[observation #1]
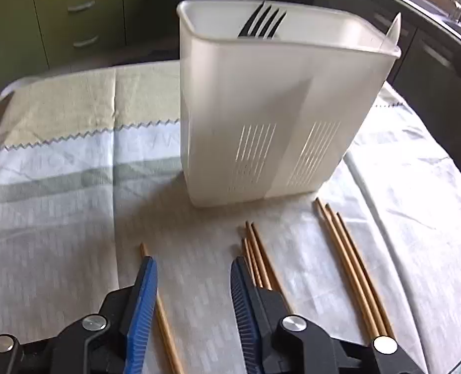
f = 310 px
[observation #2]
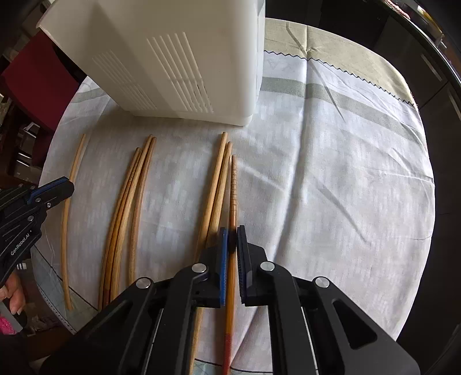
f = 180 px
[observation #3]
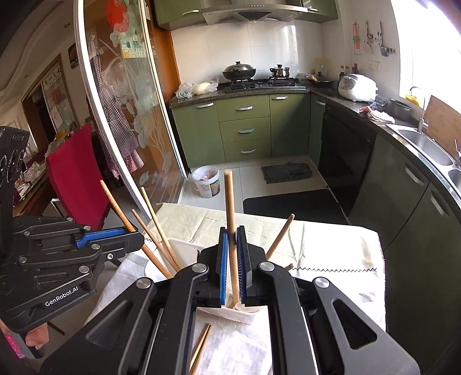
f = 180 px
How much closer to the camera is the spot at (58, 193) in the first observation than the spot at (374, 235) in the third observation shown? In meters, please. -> 0.063
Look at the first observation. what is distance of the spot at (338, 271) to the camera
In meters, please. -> 0.246
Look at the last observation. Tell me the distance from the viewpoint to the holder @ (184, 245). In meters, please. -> 0.213
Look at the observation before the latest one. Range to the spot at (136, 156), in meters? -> 0.151
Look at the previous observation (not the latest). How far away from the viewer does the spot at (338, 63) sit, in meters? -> 0.154
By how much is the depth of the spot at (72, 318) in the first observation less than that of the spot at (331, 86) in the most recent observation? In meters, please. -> 1.112
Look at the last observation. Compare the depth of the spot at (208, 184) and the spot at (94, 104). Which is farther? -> spot at (208, 184)
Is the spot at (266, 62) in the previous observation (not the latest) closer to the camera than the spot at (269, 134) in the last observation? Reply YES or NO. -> YES
